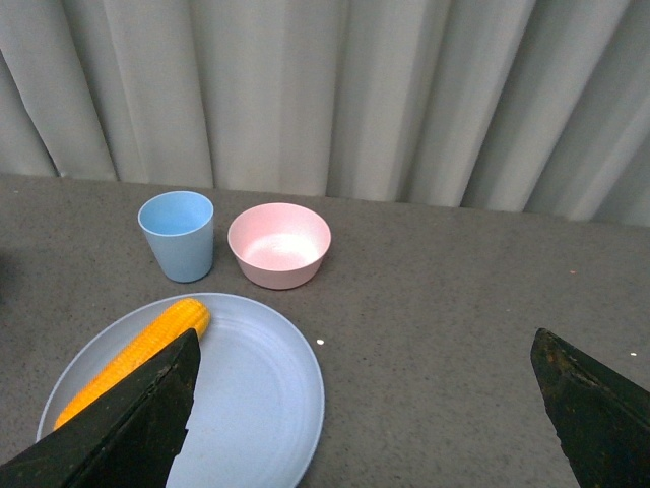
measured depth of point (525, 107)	54.7 cm
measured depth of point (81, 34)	47.9 cm
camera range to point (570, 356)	8.7 cm
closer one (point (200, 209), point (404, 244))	Point (200, 209)
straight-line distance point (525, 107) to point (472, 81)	8.8 cm
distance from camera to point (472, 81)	52.3 cm
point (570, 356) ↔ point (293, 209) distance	44.5 cm
